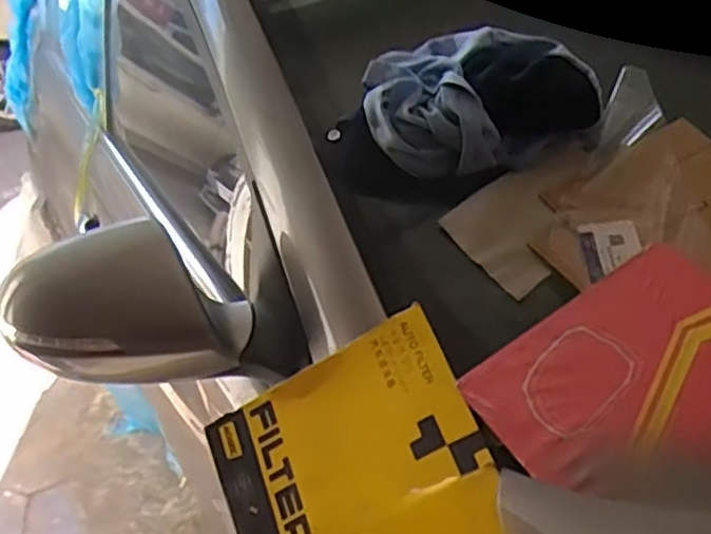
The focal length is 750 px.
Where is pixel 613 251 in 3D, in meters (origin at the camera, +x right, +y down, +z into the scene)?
(0.229, -0.014, 0.662)

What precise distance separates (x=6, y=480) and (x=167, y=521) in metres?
0.690

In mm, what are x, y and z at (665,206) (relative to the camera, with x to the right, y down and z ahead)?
(272, -53, 655)

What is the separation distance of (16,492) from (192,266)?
161.4 cm

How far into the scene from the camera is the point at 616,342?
1.955ft

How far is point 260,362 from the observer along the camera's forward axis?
0.751 metres

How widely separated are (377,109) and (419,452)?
32.5 centimetres

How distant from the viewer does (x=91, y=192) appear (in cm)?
149.1

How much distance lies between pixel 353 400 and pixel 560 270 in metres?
0.214

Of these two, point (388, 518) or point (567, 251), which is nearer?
point (388, 518)

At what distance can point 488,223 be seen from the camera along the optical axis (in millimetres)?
714

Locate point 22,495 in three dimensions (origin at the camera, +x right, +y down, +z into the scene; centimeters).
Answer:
(-98.3, 67.4, 220.0)

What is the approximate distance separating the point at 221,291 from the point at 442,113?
450 millimetres

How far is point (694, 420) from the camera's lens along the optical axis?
55.4 centimetres

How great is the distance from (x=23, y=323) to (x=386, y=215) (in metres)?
0.419

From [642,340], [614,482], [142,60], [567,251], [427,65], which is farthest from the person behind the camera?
[142,60]

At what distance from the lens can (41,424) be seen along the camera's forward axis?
2.587 m

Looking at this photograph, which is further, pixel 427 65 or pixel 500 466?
pixel 427 65

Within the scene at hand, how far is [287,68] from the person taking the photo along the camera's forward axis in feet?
2.737

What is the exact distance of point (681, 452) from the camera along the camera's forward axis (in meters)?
0.545

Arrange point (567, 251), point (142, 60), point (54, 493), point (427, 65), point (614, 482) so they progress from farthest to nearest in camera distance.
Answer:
point (142, 60) > point (54, 493) > point (427, 65) > point (567, 251) > point (614, 482)

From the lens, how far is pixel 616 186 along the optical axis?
0.697 m

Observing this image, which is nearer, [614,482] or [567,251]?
[614,482]
